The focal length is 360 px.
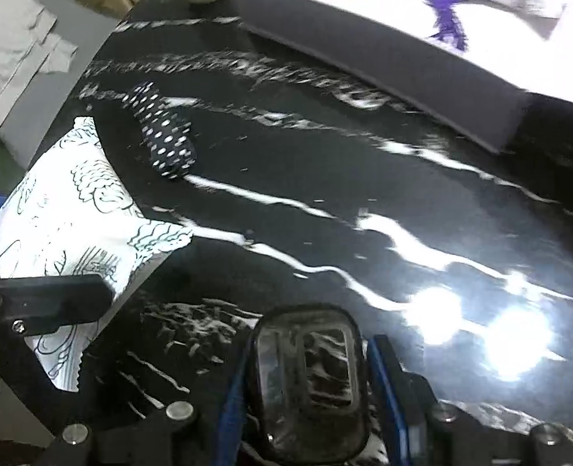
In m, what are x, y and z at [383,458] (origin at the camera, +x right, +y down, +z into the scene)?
(0.048, 0.114, 0.151)

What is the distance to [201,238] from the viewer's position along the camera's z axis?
0.217 m

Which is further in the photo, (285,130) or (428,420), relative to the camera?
(285,130)

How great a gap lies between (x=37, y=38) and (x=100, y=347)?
2.956 ft

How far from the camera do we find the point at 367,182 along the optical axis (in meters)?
0.200

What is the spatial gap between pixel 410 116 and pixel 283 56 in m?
0.110

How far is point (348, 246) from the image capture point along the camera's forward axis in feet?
0.629

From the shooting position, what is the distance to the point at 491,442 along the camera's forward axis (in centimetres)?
6.0

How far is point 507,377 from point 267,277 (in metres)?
0.142

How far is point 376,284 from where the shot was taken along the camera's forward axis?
181 mm

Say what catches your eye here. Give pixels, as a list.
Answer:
- dark clear plastic case (306, 381)

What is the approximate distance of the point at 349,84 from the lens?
22.6 cm

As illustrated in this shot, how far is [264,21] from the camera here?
24.5 cm

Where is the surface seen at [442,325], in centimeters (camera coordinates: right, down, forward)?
(7.9, 4.7, 16.6)

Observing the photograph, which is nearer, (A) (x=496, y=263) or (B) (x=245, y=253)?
(A) (x=496, y=263)

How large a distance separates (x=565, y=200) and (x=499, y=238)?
0.176 feet

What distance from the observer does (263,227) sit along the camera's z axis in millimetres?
209
